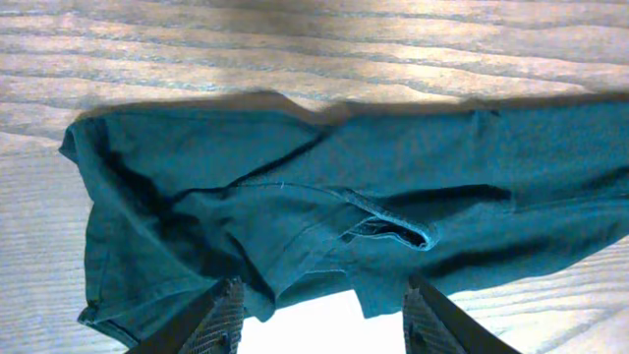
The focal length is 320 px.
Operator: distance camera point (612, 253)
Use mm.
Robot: That's 265 mm.
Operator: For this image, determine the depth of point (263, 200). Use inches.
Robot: Close to 8.0 in.
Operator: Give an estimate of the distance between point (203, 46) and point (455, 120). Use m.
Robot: I'd say 0.165 m.
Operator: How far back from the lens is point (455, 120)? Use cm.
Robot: Its depth is about 21.3 cm.
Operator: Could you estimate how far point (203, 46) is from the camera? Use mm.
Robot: Roughly 185 mm.
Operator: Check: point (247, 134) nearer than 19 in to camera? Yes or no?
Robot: Yes
